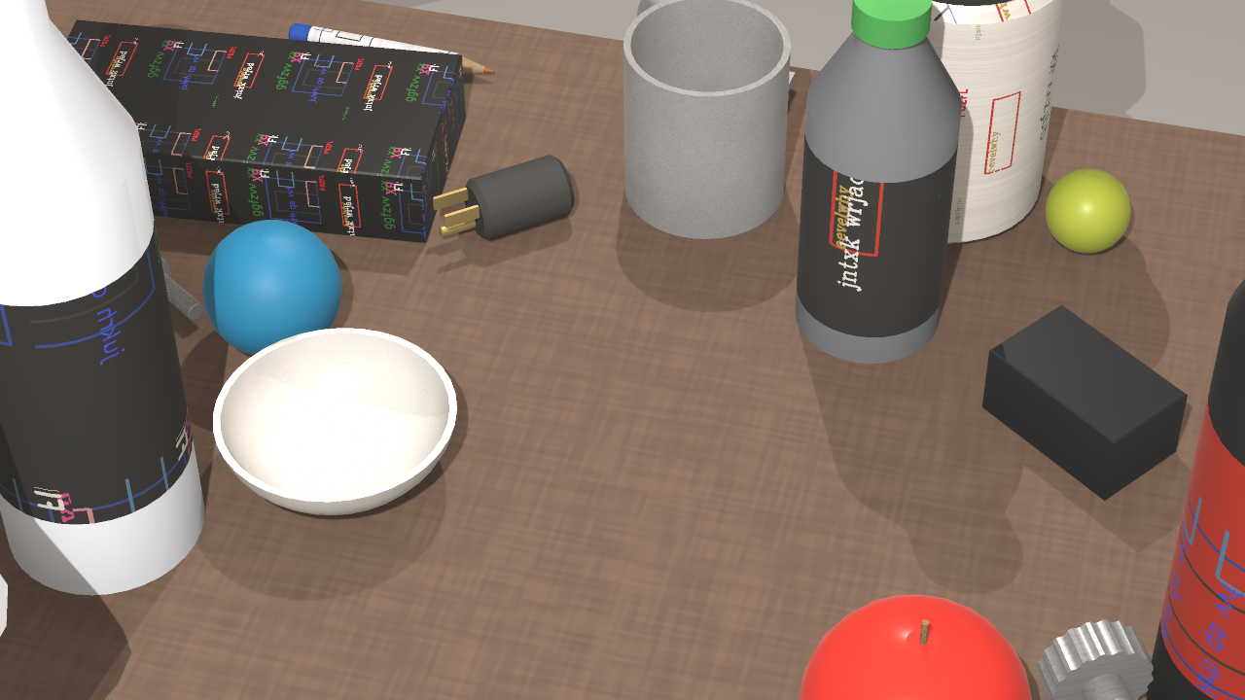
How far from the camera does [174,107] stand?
1.13 metres

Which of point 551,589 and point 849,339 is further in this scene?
point 849,339

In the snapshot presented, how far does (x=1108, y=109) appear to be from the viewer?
7.395 feet

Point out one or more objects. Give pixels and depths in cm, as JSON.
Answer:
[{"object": "block", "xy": [1084, 402], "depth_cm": 100.5}, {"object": "bottle", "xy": [877, 188], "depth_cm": 100.3}]

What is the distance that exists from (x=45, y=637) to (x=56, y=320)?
0.479 ft

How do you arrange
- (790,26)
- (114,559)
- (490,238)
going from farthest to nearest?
(790,26) > (490,238) > (114,559)

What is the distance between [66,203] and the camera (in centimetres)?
85.4

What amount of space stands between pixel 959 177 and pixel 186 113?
0.34m

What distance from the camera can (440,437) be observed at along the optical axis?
1.01 m

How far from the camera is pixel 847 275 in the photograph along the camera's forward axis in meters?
1.04

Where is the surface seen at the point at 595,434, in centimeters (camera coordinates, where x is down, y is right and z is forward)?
(3.4, -1.1, 104.1)

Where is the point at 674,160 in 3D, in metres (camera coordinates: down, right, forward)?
(-0.080, 0.022, 1.098)

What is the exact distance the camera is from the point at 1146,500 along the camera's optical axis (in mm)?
1013

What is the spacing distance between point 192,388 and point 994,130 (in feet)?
1.14

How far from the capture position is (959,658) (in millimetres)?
864

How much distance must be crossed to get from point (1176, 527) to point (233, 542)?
1.195ft

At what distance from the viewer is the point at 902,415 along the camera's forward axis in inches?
41.22
